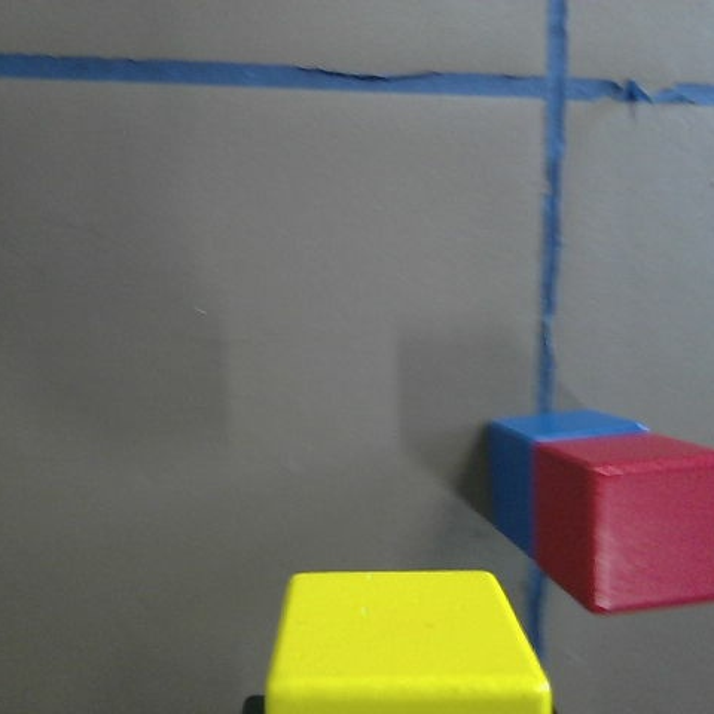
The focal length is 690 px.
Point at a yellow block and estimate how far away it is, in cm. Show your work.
Location: (371, 643)
Edge pixels: (277, 642), (527, 642)
Span in the image = 527 - 277 = 250 px
Physical span ~ 4.9 cm
Distance from the camera = focal length * physical span / span in the image = 690 * 4.9 / 250 = 13.5 cm
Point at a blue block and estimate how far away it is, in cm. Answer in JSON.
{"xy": [513, 438], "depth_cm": 28.6}
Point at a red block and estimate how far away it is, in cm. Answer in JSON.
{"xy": [632, 509], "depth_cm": 22.3}
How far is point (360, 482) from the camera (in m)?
0.31
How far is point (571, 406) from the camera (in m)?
0.32
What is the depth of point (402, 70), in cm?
30.0
